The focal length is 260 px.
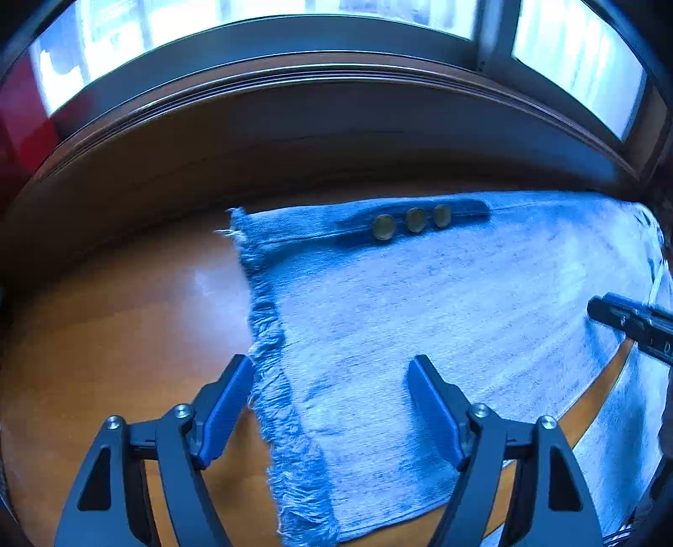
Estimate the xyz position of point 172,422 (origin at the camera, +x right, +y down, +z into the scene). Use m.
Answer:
(-0.051, 0.043, 0.062)

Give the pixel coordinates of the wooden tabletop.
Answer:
(125,336)

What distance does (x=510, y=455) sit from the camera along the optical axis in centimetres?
5.7

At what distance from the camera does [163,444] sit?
0.171ft

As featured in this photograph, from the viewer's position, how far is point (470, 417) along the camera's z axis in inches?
2.69

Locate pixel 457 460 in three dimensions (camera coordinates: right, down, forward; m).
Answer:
(0.037, 0.052, 0.058)

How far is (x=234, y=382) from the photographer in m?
0.09

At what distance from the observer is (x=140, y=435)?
0.184 feet

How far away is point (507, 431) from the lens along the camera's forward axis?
6.1 centimetres

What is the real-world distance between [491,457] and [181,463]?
0.275 ft

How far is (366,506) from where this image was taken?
0.306ft

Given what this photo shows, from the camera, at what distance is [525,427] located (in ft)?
0.20
